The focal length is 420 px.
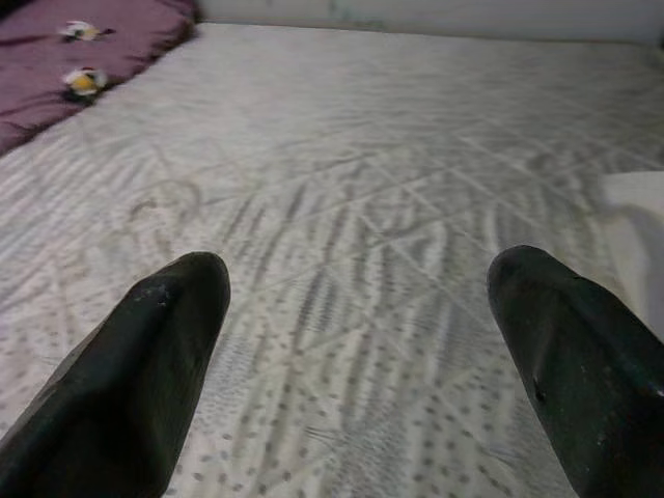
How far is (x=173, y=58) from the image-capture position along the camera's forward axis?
1.052 metres

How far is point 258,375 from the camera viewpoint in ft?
1.366

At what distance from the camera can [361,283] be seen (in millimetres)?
501

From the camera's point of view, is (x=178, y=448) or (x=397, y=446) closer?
(x=178, y=448)

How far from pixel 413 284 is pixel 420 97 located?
51.8 centimetres

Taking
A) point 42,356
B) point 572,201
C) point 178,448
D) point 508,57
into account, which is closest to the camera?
point 178,448

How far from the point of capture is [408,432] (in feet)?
1.224

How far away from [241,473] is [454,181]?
19.34 inches

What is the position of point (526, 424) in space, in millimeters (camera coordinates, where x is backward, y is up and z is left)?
(-379, -158, -172)

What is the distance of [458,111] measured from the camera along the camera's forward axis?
2.693 ft

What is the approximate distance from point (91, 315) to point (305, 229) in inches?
10.72

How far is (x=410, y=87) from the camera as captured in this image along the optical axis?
2.955 ft

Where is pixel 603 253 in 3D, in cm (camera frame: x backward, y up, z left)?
(-53.3, -0.7, -33.9)

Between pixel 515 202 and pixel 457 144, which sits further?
pixel 457 144

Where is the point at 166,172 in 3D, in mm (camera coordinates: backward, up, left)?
(-684, 122, 271)

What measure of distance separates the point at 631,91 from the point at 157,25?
1.121 metres

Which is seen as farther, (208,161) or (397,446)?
(208,161)

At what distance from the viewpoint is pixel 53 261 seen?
0.541 m

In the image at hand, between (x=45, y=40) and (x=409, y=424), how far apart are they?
124.6 cm

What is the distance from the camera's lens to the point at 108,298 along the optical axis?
0.494 metres

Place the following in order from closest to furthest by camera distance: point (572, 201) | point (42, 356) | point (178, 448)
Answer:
point (178, 448), point (42, 356), point (572, 201)

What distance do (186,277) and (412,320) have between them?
15.87 inches

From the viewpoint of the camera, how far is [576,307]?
0.232 feet
